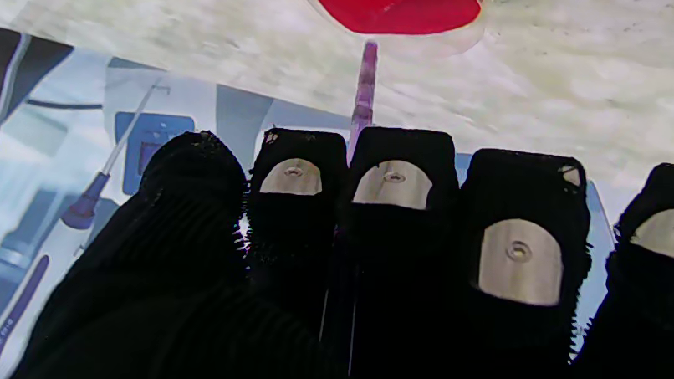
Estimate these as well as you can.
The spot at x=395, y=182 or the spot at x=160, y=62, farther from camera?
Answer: the spot at x=160, y=62
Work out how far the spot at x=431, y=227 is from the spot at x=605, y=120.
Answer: 24.2 centimeters
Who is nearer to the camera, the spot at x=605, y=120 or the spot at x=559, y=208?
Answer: the spot at x=559, y=208
